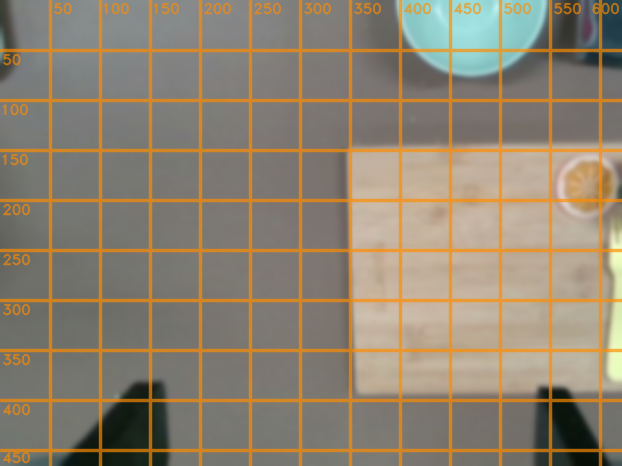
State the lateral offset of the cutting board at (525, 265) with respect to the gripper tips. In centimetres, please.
13.1 cm to the right
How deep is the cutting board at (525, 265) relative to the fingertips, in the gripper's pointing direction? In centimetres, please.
~40.6 cm
